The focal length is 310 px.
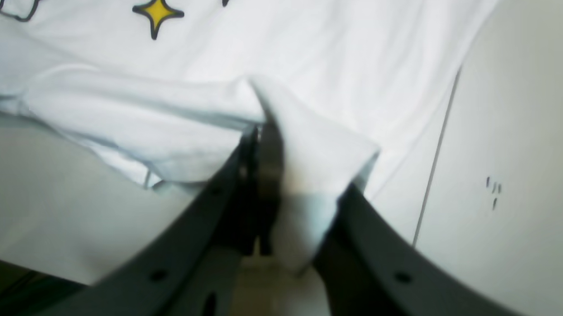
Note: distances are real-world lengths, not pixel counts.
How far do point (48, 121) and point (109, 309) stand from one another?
0.646 ft

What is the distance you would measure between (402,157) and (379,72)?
5.0cm

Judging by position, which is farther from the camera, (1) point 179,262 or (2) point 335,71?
(2) point 335,71

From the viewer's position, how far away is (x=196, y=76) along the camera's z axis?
0.189 metres

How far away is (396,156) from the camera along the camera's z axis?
17.7 cm

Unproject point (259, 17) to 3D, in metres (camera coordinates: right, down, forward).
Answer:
(-0.013, -0.083, 0.184)

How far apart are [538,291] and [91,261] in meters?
0.277

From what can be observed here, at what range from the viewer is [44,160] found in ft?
0.684

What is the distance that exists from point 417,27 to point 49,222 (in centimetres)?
26.7

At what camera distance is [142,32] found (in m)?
0.194

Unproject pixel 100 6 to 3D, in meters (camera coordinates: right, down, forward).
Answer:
(-0.116, -0.096, 0.197)

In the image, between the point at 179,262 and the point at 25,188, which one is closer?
the point at 179,262

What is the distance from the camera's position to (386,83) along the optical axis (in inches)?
6.94

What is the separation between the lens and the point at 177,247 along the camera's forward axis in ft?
0.215

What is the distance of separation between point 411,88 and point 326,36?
5.7cm

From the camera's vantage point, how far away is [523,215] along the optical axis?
0.555ft

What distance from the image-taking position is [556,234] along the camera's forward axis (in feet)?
0.549

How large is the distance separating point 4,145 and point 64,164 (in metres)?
0.049

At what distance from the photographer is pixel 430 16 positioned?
0.172 metres

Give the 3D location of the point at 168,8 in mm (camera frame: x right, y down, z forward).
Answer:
(-70, -92, 191)

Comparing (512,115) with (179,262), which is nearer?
(179,262)
